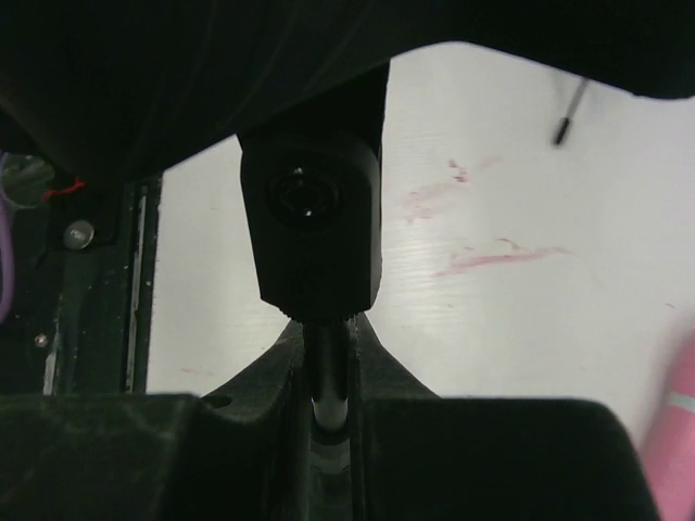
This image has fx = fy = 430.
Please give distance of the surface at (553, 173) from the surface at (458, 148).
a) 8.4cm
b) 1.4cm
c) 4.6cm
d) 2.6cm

a

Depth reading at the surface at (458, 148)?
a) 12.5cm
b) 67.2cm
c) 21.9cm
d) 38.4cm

d

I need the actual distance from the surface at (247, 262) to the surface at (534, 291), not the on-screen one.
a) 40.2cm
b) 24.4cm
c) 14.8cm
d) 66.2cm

b

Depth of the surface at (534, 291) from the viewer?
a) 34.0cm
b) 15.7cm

a

